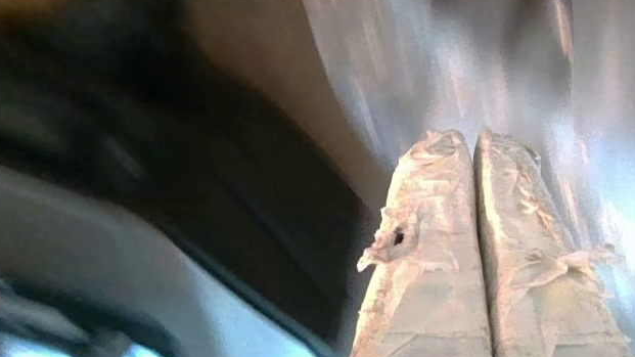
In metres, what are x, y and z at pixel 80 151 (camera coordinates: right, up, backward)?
(-0.126, 0.014, -0.377)

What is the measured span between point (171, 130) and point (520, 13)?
0.852 feet

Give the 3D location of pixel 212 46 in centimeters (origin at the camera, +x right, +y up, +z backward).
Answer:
(-8.6, 11.0, -57.1)

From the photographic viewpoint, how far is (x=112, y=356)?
0.46 m

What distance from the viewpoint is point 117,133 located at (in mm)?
391

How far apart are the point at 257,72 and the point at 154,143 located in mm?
198

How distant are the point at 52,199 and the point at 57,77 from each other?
0.291 feet

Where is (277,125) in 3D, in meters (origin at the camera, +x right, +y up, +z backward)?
(-0.032, 0.045, -0.574)

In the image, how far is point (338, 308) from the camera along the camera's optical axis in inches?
18.48

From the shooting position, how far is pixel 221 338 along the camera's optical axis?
422mm

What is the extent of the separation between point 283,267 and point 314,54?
195 mm

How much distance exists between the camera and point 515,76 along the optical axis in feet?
1.63

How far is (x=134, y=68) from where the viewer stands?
47.0 centimetres

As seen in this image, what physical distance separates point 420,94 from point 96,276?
0.912 ft

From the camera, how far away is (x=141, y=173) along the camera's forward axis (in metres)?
0.38

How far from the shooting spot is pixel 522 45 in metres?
0.48

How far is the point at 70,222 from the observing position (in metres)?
0.37

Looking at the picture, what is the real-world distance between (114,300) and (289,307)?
0.343 ft
